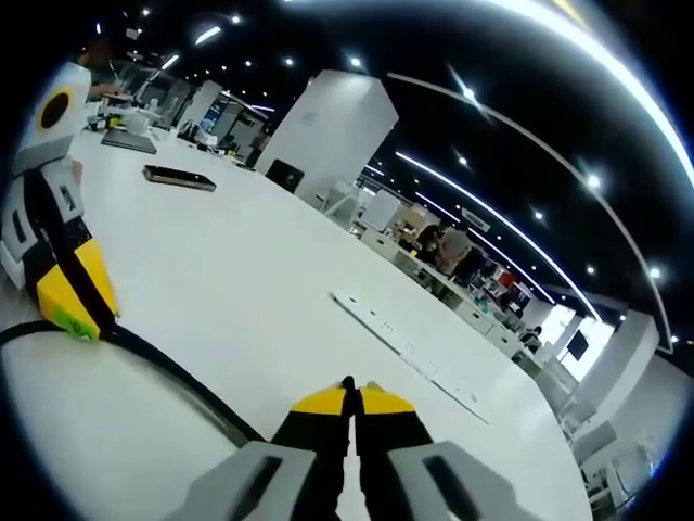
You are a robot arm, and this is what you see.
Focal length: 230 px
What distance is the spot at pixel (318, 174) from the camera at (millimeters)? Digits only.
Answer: 2614
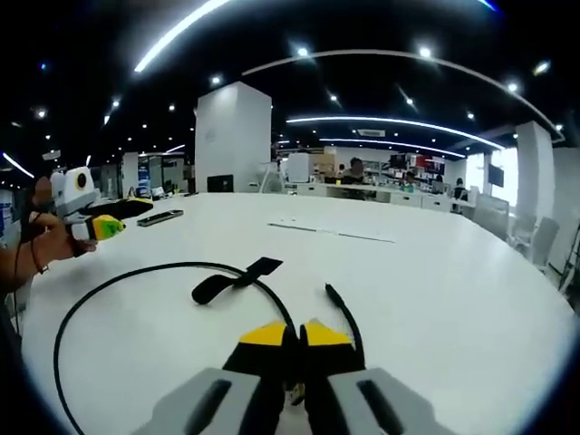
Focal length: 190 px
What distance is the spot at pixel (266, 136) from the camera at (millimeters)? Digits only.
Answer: 3254
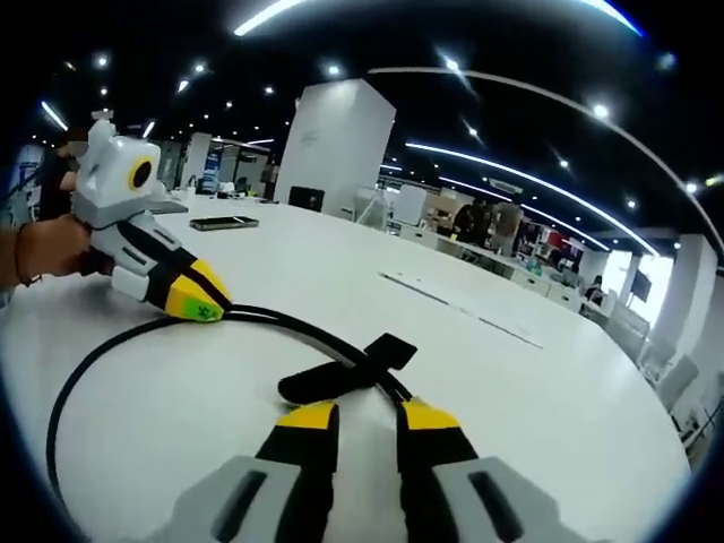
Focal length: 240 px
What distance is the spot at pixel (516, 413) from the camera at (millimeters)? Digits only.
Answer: 148
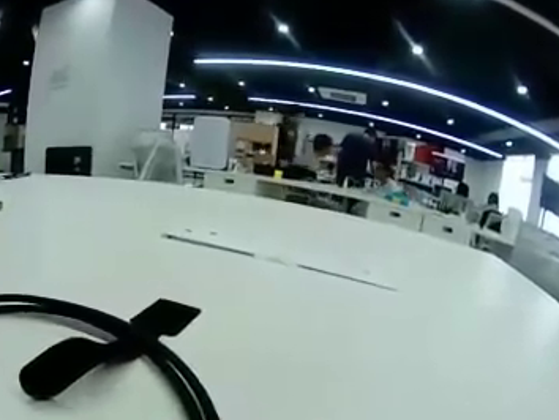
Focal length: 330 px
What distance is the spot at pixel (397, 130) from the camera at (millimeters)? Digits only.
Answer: 5959
